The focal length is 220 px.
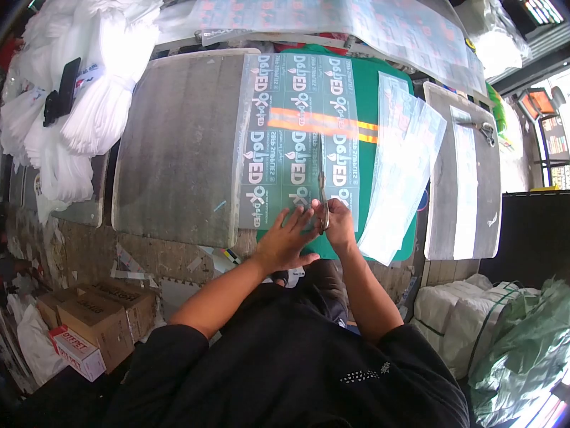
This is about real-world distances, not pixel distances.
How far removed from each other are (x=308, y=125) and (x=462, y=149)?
20.09 inches

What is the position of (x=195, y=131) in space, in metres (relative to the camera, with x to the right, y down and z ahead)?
(-0.226, -0.206, 0.488)

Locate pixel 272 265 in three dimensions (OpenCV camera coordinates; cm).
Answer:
(-2.6, 11.0, 45.9)

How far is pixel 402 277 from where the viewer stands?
1.350 metres

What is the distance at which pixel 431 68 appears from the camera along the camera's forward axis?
0.475m

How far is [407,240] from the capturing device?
51.3 centimetres

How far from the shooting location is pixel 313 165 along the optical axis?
49.7cm

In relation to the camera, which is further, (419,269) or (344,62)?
(419,269)

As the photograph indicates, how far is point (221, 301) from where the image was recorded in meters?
0.343

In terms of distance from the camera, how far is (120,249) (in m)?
1.322

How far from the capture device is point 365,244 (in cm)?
51.2

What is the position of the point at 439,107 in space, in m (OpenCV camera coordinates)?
(0.483, -0.333, 0.500)

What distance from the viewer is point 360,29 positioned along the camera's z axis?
17.68 inches

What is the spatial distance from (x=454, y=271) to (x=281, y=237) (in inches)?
74.86

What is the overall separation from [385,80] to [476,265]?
217.0 cm

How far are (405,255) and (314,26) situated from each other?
2.296 ft

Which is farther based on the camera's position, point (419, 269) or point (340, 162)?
point (419, 269)

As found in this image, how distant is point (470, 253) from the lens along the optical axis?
51.7 cm

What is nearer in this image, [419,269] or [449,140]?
[449,140]

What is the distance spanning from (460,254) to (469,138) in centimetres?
38.6

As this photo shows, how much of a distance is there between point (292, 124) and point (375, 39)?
0.411m
